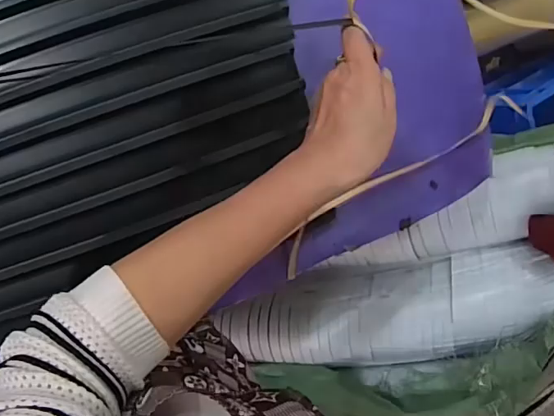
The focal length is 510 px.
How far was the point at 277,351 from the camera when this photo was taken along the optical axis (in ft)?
3.33

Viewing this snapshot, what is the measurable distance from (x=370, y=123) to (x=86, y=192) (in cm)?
26.5

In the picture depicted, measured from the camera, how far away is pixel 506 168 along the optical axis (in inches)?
31.95

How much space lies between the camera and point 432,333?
907mm

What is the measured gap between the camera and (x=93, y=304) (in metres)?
0.26

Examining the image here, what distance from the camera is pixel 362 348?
95.3 centimetres

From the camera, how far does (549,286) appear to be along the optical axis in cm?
84.1

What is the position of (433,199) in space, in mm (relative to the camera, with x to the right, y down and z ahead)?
(197, -5, 616)

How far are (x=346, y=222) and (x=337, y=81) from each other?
274 mm

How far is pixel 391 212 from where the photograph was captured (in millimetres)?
599

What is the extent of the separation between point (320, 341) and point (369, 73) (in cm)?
74.0

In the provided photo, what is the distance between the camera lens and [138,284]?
0.28 m

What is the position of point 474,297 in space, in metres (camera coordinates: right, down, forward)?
(0.365, 0.172, 0.871)

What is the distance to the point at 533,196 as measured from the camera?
2.626 feet

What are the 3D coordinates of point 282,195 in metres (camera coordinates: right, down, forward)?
(0.003, -0.008, 0.310)
